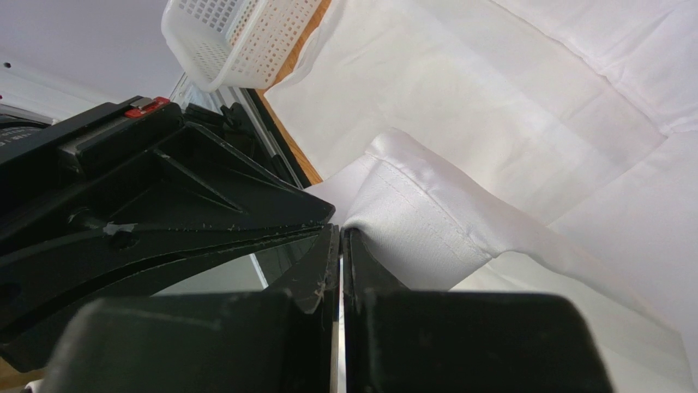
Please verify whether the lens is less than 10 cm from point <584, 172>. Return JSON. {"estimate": false}
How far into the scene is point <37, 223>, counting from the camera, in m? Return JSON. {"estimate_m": 0.112}
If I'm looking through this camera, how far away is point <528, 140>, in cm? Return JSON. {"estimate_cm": 32.6}
